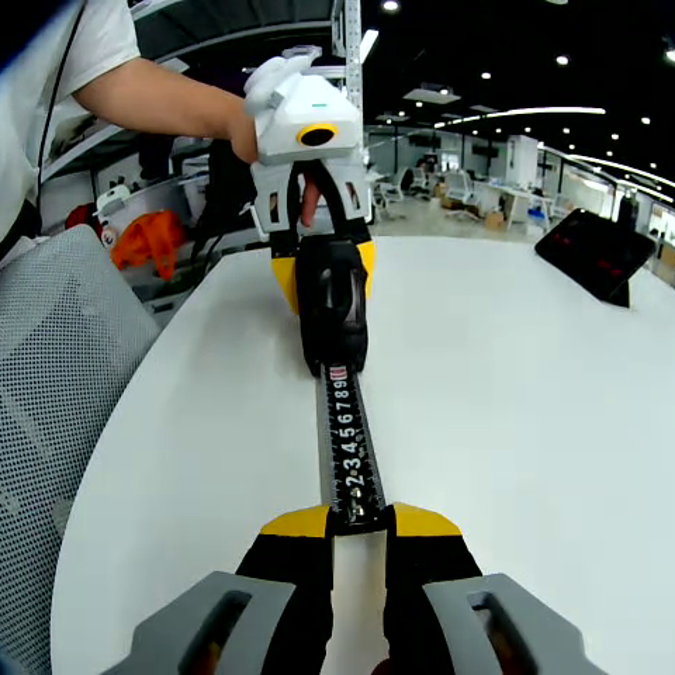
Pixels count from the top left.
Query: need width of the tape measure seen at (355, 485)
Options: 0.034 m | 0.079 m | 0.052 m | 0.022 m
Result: 0.022 m
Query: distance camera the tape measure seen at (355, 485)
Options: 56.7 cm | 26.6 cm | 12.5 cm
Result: 12.5 cm
